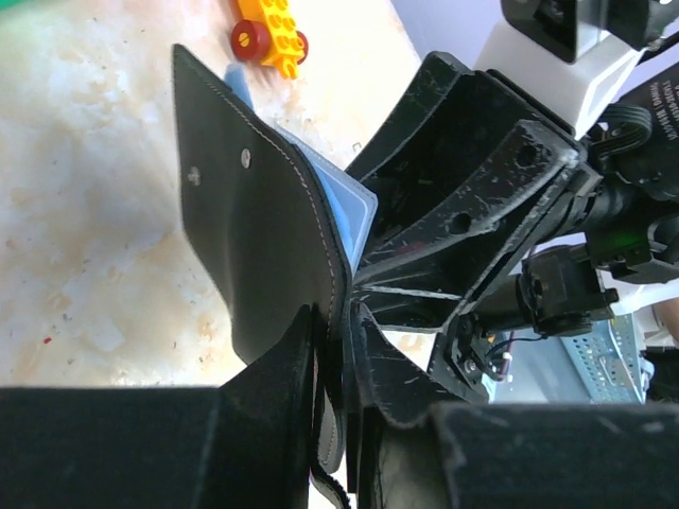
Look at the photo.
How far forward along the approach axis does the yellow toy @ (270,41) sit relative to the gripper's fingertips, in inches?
9.8

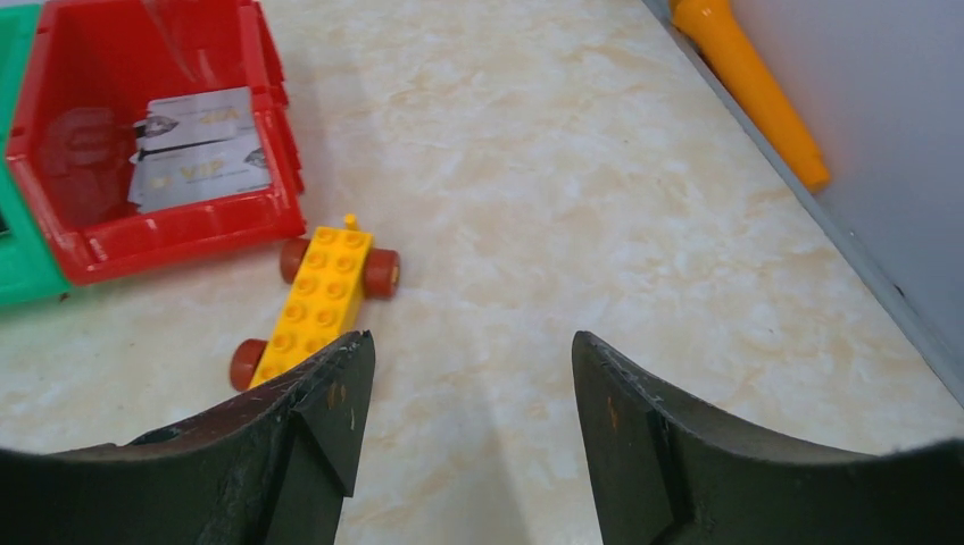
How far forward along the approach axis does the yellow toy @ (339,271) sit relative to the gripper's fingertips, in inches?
3.3

